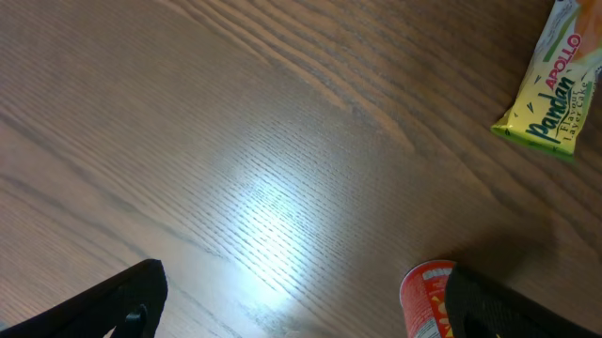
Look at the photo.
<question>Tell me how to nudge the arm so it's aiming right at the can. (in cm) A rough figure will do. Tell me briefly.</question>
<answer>10 cm to the right and 11 cm down, roughly.</answer>
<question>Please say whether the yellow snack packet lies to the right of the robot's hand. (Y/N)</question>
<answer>Y</answer>
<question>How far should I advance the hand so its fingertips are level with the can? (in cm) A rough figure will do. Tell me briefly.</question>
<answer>Approximately 11 cm.</answer>
